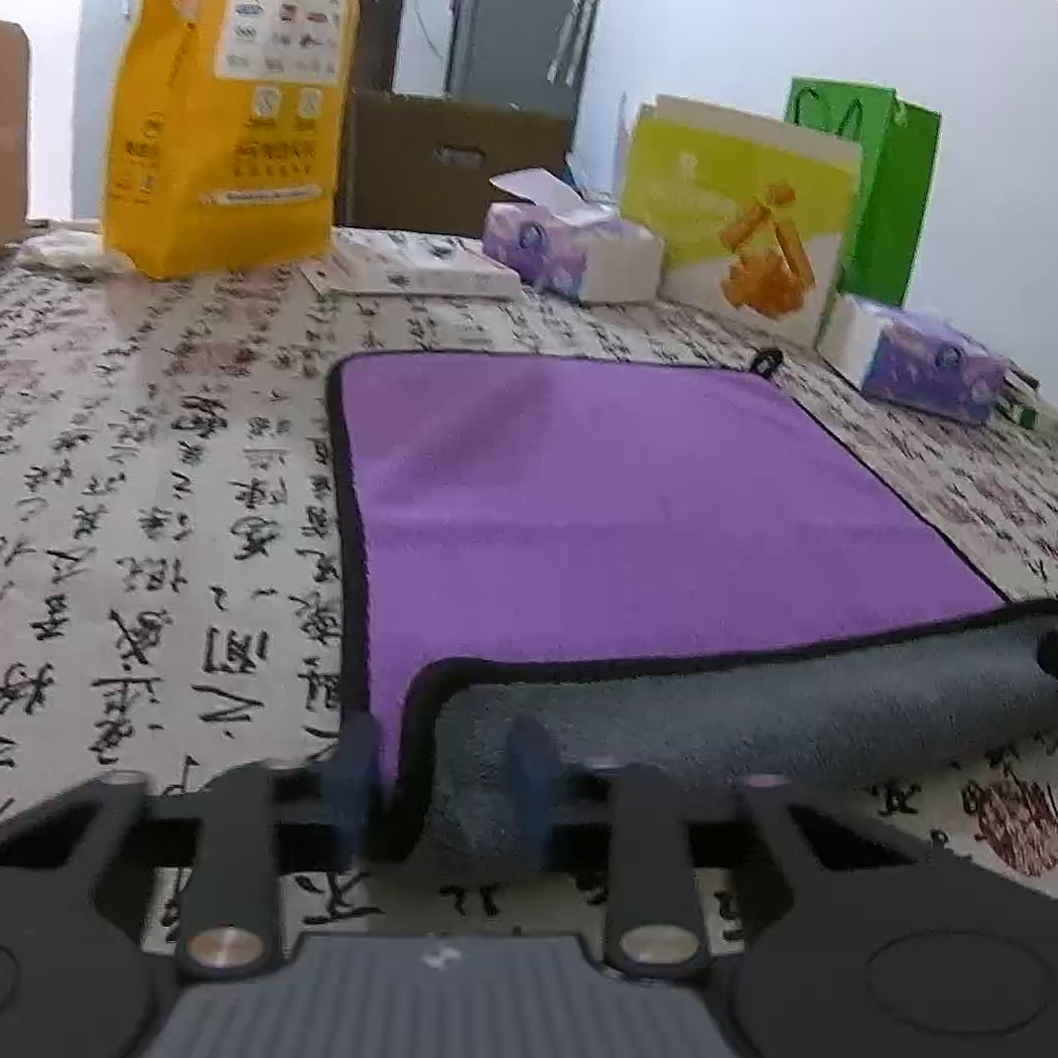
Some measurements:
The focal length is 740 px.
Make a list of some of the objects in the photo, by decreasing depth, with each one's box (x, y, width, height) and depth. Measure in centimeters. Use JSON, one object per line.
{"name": "brown cardboard box", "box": [339, 91, 233, 147], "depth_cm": 121.0}
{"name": "yellow green box", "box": [621, 96, 239, 251], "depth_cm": 56.9}
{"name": "purple tissue box", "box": [482, 202, 182, 102], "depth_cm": 55.8}
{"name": "green paper bag", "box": [785, 78, 156, 229], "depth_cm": 53.6}
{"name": "purple tissue box", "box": [818, 295, 190, 130], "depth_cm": 47.9}

